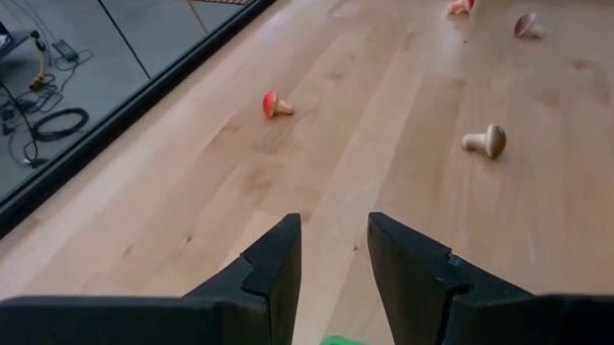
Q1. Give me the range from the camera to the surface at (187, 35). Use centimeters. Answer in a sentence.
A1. The depth of the surface at (187, 35) is 260.8 cm.

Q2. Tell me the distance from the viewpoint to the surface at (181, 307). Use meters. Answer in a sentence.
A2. The surface at (181, 307) sits 0.034 m from the camera.

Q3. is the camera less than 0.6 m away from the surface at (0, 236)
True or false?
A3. True

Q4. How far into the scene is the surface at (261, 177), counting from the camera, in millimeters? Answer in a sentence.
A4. In camera coordinates, the surface at (261, 177) has a depth of 315 mm.

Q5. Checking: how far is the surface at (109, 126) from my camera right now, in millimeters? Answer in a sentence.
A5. From the lens, the surface at (109, 126) is about 370 mm away.

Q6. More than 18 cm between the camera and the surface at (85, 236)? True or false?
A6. True

